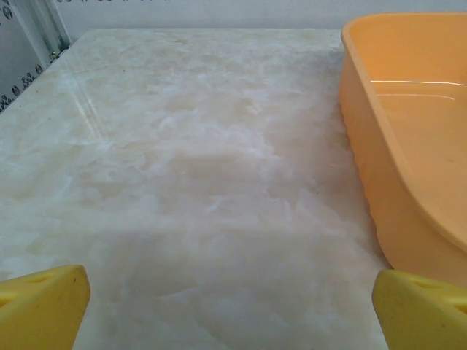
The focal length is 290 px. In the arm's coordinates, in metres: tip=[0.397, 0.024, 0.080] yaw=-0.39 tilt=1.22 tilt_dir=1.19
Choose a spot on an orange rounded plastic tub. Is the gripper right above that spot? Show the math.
Orange rounded plastic tub: pixel (403, 96)
Spot straight below the gripper: (231, 340)
Error right in the image: about 0.163 m
Error up in the image: about 0.206 m
Image right, in the arm's axes = (cos(yaw), sin(yaw)) = (cos(-0.39), sin(-0.39)) = (0.925, -0.380)
Image up, in the arm's axes = (-sin(yaw), cos(yaw)) = (0.380, 0.925)
Move = error right * image right + error up * image up = 0.163 * (0.925, -0.380) + 0.206 * (0.380, 0.925) = (0.229, 0.129) m
Target = tip + move = (0.397, 0.024) + (0.229, 0.129) = (0.626, 0.153) m
Distance to move = sqrt(0.229^2 + 0.129^2) = 0.263 m
Lined up (within 0.02 m)? 0.263 >= 0.02, so no
